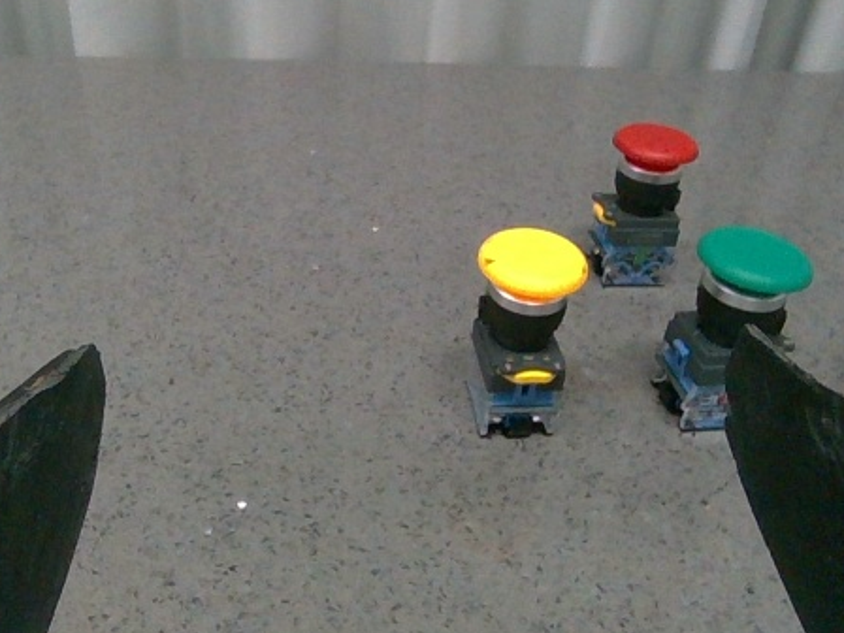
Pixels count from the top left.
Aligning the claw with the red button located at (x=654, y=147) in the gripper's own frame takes 141 mm right and 81 mm down.
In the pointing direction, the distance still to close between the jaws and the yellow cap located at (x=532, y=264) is 142 mm.
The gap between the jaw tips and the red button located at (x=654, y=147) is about 287 mm.
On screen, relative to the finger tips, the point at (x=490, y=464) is lower.
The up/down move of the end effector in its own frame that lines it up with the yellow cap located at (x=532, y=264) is 82 mm down.
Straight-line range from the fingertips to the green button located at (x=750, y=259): 220 mm.
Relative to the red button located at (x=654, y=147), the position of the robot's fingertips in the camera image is lower.
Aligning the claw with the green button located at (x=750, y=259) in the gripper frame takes 142 mm right and 82 mm down.
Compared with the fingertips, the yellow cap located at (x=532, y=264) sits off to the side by 62 mm right.
